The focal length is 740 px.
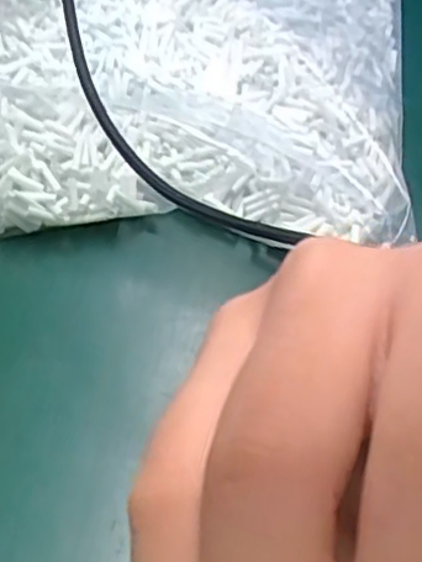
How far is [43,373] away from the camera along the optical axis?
1.252 feet

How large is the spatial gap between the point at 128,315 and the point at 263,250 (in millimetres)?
87

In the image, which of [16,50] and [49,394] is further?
[16,50]

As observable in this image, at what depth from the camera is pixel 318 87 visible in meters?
0.486

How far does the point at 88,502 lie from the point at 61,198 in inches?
7.36

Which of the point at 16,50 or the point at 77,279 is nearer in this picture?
the point at 77,279

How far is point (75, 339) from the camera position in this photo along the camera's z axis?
1.309 feet

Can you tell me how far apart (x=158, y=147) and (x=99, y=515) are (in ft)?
0.778

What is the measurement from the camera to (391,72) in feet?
1.716

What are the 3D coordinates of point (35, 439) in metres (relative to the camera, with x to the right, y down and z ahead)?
(-0.086, 0.077, 0.351)

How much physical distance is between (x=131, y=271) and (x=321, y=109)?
15.6 centimetres

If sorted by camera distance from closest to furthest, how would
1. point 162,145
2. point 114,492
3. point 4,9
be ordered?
point 114,492 → point 162,145 → point 4,9

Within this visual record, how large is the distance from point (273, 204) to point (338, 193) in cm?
3.8

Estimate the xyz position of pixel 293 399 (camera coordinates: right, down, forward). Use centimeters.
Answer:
(1.0, 1.5, 9.2)

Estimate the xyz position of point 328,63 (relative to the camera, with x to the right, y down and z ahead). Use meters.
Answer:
(0.075, -0.140, 0.500)

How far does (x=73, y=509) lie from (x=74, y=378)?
75 mm

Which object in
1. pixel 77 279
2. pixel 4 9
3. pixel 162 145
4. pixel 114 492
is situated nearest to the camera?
pixel 114 492

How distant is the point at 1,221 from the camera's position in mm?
430

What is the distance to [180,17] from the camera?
52.6 centimetres

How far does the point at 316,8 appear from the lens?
54.1cm

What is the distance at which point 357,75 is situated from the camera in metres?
0.489

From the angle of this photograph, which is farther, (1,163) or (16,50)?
(16,50)

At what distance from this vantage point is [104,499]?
1.100 feet
